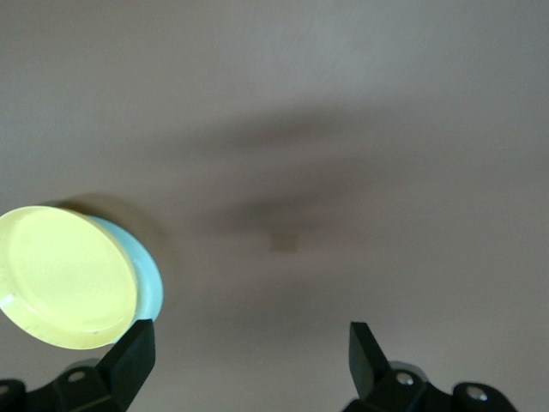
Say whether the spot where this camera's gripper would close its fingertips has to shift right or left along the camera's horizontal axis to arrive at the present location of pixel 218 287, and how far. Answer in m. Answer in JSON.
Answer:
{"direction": "left", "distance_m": 0.060}

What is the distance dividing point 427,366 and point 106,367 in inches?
16.26

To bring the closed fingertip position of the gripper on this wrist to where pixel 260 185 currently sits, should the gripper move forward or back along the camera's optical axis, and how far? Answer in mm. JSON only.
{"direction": "forward", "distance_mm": 188}

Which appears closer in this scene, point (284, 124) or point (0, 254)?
point (284, 124)

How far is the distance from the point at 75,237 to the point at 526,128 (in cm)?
47.6

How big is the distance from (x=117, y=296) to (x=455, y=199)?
39.2cm

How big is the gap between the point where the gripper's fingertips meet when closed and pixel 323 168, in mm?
210

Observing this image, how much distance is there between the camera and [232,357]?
1.435 feet

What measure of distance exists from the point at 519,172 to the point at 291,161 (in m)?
0.223

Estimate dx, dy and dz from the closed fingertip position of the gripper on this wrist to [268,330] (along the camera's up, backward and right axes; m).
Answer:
(-0.094, -0.252, 0.001)

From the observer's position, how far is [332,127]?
32.4 cm

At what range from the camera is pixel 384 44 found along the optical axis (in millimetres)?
295

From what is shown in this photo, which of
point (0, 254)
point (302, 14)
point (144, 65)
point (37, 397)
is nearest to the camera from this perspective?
point (37, 397)

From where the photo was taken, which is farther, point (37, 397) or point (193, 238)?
point (193, 238)

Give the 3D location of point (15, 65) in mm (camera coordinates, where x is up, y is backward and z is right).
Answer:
(143, -333, -265)

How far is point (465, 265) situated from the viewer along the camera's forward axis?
36.0 cm

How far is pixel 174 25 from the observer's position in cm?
30.6

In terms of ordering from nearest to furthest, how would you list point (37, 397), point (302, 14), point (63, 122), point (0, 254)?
point (37, 397) → point (302, 14) → point (63, 122) → point (0, 254)

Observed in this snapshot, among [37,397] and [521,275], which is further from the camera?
[521,275]

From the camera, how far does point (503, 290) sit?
36.6cm

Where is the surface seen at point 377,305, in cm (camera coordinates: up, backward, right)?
(-11.5, -38.8, 11.8)

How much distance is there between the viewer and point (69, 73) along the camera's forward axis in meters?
0.331

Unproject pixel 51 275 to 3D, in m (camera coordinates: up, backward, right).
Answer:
(-0.082, -0.391, -0.267)

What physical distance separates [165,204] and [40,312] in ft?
0.701

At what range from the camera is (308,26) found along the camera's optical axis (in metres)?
0.296

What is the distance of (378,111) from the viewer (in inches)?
12.39

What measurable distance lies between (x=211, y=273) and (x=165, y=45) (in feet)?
0.813
